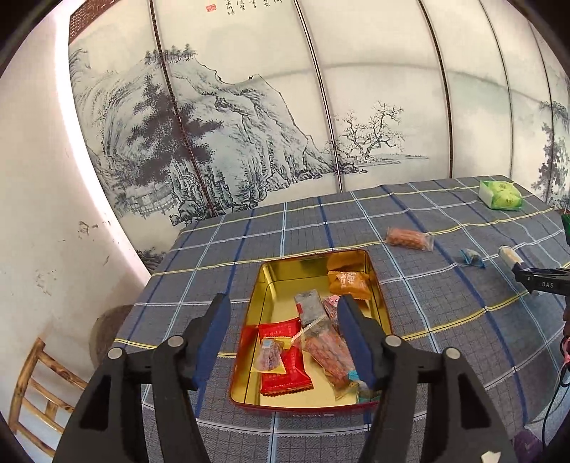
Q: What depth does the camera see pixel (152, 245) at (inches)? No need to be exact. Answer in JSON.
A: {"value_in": 36}
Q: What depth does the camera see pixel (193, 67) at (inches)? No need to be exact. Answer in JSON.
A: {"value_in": 20}
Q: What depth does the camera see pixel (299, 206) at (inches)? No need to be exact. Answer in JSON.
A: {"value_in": 26}
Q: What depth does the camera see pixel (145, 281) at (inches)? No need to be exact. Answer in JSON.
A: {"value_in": 40}
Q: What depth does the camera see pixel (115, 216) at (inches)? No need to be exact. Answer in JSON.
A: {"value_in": 32}
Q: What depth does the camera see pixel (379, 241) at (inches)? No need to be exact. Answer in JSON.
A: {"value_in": 17}
